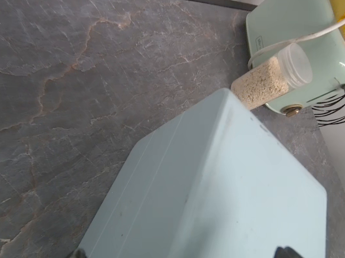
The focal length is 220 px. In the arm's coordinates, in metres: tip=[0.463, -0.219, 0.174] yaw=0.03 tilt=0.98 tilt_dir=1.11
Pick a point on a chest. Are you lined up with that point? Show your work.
Chest: at (209, 207)
Going straight down, the gripper lands at: (180, 256)
Error right in the picture ≈ 0.018 m
Error up in the picture ≈ 0.019 m
Picture right, in the arm's axes = (cos(yaw), sin(yaw)) = (cos(0.03), sin(0.03)) = (1.000, 0.030)
Picture up, in the arm's axes = (-sin(yaw), cos(yaw)) = (-0.030, 1.000)
Move = error right × picture right + error up × picture up = 0.018 × (1.000, 0.030) + 0.019 × (-0.030, 1.000) = (0.017, 0.020) m
Target = tip + move = (0.463, -0.219) + (0.017, 0.020) = (0.480, -0.199) m
Distance to move = √(0.017² + 0.020²) = 0.026 m
Lined up (within 0.02 m)? 0.026 ≥ 0.02, so no
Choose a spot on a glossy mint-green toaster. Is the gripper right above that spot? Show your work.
Glossy mint-green toaster: at (300, 22)
Going straight down, the gripper lands at: (180, 256)
Error right in the picture ≈ 0.277 m
Error up in the picture ≈ 0.318 m
Picture right, in the arm's axes = (cos(yaw), sin(yaw)) = (cos(0.03), sin(0.03)) = (1.000, 0.030)
Picture up, in the arm's axes = (-sin(yaw), cos(yaw)) = (-0.030, 1.000)
Move = error right × picture right + error up × picture up = 0.277 × (1.000, 0.030) + 0.318 × (-0.030, 1.000) = (0.267, 0.326) m
Target = tip + move = (0.463, -0.219) + (0.267, 0.326) = (0.730, 0.107) m
Distance to move = √(0.267² + 0.326²) = 0.421 m
Lined up (within 0.02 m)? 0.421 ≥ 0.02, so no
